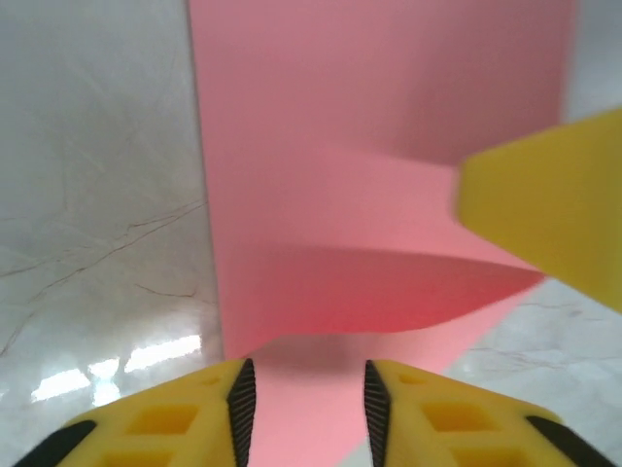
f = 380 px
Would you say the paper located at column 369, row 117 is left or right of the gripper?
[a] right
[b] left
a
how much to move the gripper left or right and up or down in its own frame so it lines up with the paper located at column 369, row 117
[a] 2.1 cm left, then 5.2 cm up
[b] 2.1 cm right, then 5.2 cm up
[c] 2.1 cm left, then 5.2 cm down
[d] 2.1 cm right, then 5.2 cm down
b
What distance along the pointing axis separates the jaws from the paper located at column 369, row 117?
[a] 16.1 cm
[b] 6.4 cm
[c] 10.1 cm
b
